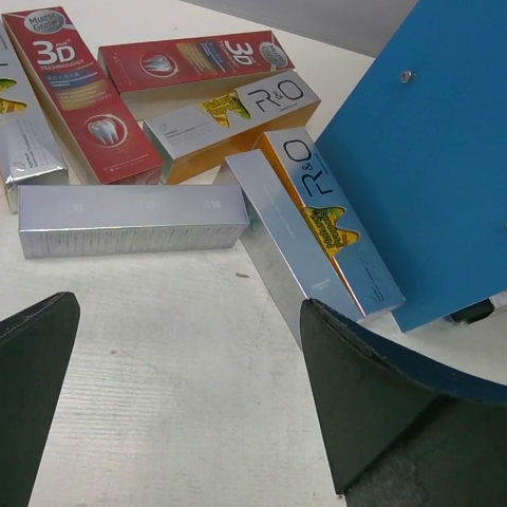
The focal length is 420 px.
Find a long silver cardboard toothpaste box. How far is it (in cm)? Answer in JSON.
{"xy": [71, 221], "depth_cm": 28.6}
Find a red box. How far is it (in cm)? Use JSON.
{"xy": [160, 76], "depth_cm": 37.4}
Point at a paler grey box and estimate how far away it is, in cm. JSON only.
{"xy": [21, 145], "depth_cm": 30.4}
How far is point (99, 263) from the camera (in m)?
0.324
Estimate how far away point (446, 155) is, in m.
0.292
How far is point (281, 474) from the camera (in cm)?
28.9
